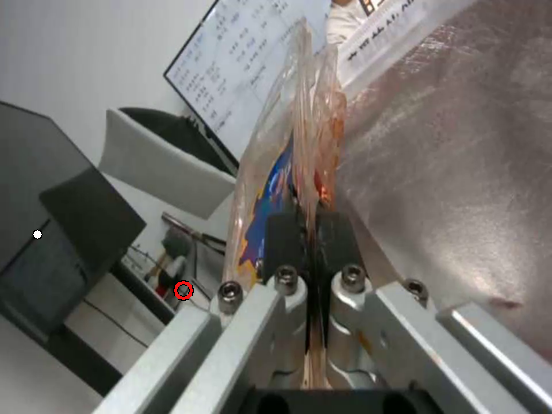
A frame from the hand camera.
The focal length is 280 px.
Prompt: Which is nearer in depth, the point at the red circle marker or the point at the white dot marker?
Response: the point at the white dot marker

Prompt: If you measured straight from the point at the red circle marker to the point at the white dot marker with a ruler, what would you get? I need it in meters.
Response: approx. 1.2 m

